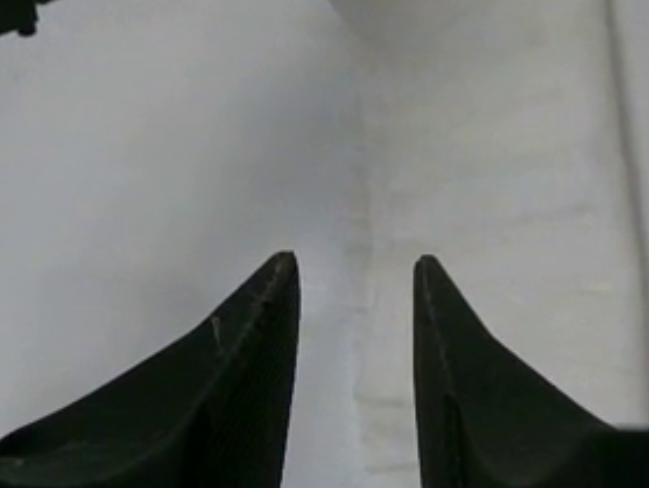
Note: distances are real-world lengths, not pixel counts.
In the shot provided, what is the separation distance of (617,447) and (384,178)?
0.599 meters

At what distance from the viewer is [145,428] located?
0.082m

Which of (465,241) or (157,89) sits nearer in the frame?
(465,241)

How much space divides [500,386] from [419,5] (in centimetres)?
58.8

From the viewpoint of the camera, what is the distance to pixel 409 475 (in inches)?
23.04

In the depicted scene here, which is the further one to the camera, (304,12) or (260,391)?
(304,12)

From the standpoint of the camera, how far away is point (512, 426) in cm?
8.0

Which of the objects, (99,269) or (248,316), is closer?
(248,316)

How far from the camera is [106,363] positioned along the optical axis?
0.717 metres

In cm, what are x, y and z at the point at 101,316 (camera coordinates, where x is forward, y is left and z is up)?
(72.9, 17.1, -5.4)

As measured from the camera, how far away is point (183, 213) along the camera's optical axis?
71.2 cm

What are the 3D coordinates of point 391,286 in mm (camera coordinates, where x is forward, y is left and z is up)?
(610, -45, -27)

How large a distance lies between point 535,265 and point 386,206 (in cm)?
11.2

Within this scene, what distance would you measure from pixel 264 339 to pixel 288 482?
52.4 centimetres

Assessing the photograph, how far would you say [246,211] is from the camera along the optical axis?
685mm

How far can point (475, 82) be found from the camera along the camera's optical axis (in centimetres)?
61.4

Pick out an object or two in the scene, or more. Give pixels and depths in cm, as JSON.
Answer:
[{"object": "clothing", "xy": [510, 117], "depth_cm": 59.7}]

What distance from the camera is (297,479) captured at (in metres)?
0.622
